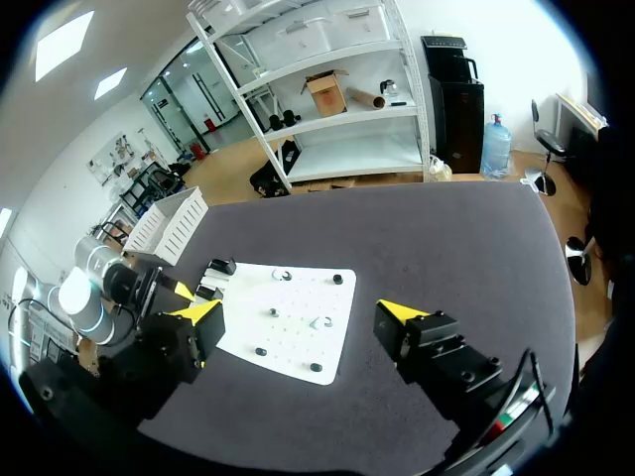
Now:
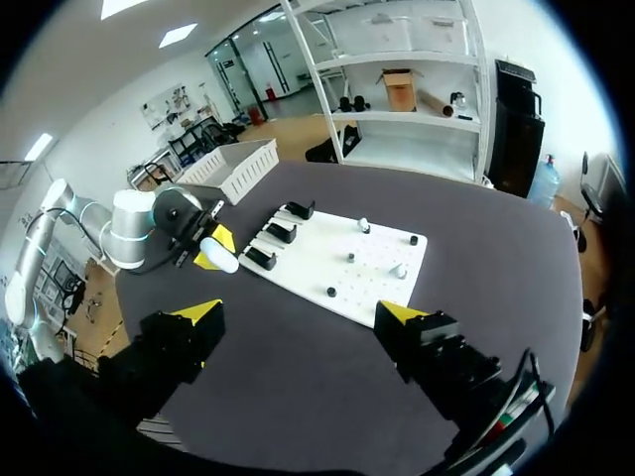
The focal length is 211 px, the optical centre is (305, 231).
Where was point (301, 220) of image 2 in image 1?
[227, 276]
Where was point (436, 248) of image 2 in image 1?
[369, 277]
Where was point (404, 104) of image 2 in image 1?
[333, 107]
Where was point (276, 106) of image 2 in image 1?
[217, 135]
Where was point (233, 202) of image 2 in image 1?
[172, 263]
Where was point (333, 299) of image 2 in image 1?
[265, 358]
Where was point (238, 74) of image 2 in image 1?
[174, 112]
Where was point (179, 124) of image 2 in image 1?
[126, 175]
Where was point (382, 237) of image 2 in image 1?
[304, 281]
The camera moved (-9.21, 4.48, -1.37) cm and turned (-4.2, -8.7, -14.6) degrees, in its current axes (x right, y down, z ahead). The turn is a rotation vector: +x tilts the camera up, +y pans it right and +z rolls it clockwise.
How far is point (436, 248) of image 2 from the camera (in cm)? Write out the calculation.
Same point in image 1: (369, 277)
Lens distortion: too large to triangulate
Estimated depth ~ 27.6 cm
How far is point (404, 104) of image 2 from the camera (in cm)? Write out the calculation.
Same point in image 1: (333, 107)
Lens distortion: too large to triangulate
Estimated depth ~ 106.1 cm
